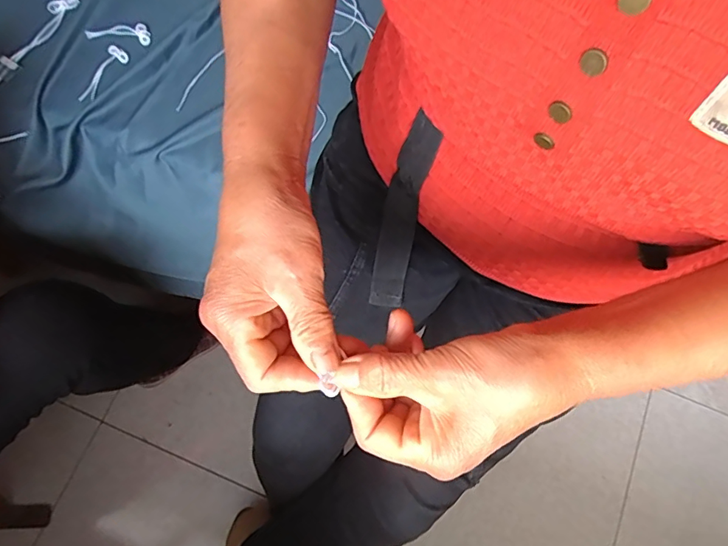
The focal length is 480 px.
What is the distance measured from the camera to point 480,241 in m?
0.388

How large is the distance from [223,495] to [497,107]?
3.020 ft

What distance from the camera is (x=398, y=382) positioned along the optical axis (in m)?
0.254

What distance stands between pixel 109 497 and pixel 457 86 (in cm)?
98.9

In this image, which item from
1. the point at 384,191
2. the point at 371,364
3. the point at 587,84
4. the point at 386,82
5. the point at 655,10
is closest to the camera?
the point at 655,10

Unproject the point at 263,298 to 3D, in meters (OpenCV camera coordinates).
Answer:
(-0.057, 0.015, 0.269)

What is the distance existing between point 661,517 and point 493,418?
39.76 inches

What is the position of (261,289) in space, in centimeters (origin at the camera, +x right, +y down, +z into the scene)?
(-5.7, 0.9, 26.5)

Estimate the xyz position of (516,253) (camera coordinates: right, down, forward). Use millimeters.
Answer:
(119, -15, 376)

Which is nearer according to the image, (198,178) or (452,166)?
(452,166)

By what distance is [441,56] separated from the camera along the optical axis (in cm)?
27.8

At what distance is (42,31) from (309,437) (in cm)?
60.7

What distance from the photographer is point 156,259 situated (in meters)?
0.717

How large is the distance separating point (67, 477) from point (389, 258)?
34.55 inches

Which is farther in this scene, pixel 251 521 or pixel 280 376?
pixel 251 521

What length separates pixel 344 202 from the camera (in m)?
0.478

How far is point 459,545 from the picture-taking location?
3.075ft

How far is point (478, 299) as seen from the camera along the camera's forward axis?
490mm

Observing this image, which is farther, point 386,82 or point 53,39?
point 53,39

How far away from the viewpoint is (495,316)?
18.36 inches

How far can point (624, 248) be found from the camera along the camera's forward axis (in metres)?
0.351

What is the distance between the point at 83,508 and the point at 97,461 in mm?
86

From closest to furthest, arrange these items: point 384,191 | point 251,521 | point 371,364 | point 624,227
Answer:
point 371,364 → point 624,227 → point 384,191 → point 251,521
